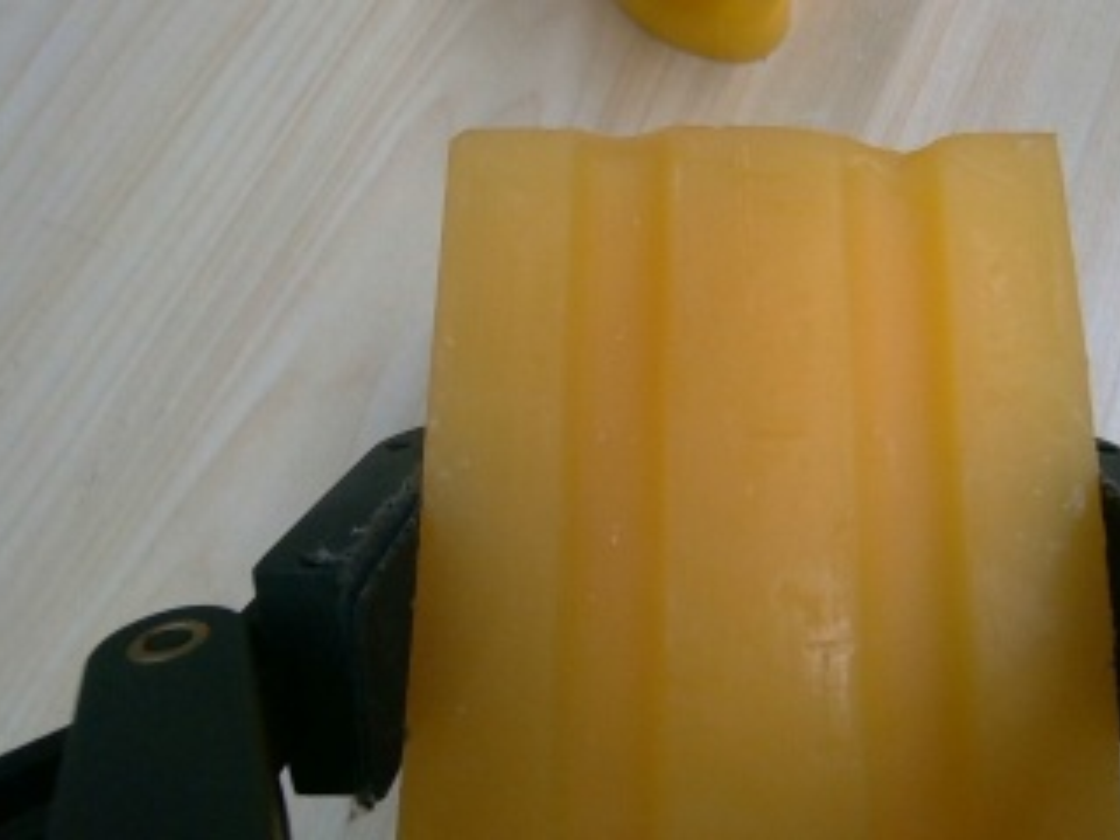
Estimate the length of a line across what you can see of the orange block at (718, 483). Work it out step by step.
Actual size ~ 6.7 cm
Opposite edges: (428, 483), (1097, 483)
Size in pixels = 1097 - 428 = 669 px
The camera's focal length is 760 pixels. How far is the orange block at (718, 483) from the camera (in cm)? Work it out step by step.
Distance = focal length * actual size / size in pixels = 760 * 6.7 / 669 = 7.6 cm
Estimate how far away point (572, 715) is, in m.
0.071
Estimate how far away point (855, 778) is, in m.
0.070
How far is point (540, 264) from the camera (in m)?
0.079
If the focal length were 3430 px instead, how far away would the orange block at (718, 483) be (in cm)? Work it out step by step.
Distance = focal length * actual size / size in pixels = 3430 * 6.7 / 669 = 34.4 cm
